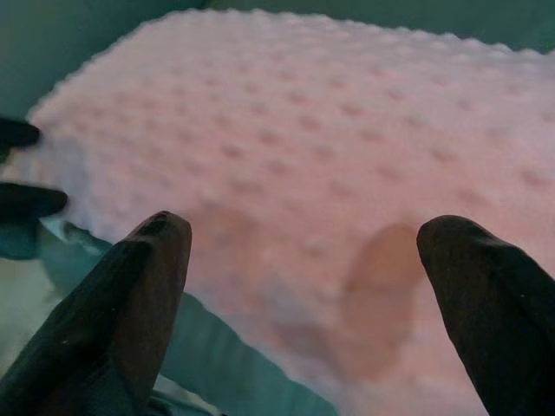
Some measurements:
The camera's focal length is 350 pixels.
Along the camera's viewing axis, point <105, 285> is 65 mm out.
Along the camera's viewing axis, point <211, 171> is 149 mm out.
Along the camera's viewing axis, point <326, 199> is 133 mm out.
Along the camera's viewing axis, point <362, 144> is 139 mm out.
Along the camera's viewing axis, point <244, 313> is 135 mm out.
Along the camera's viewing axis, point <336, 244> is 126 mm out.
